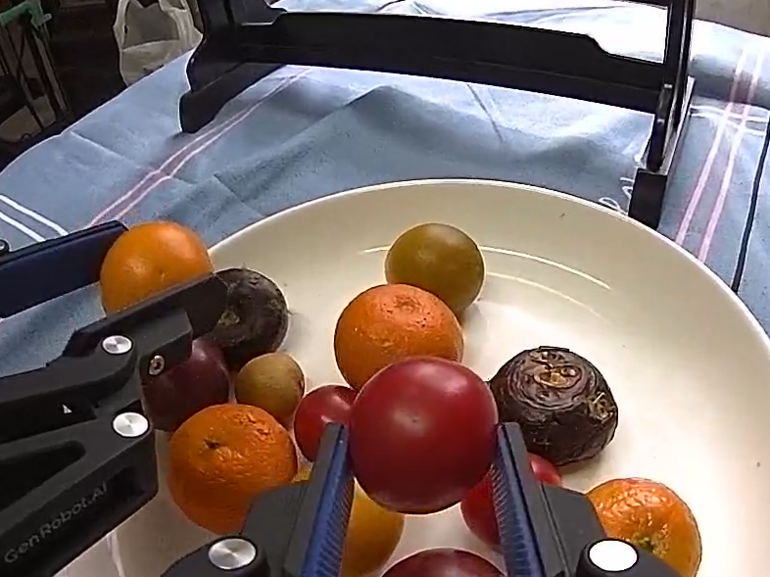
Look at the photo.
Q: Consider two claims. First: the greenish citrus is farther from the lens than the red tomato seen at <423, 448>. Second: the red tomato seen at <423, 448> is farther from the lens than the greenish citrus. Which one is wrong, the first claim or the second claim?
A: the second claim
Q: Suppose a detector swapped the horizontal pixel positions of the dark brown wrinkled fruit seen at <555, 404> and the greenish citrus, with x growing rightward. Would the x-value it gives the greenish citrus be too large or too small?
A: too large
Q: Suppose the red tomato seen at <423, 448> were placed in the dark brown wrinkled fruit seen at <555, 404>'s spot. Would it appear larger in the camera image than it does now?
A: no
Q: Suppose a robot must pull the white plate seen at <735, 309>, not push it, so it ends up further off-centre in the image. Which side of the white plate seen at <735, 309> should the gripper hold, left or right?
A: right
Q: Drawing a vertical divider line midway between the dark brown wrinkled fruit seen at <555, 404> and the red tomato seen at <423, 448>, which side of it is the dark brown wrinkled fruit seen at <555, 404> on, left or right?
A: right
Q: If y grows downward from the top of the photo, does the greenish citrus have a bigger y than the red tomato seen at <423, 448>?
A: no
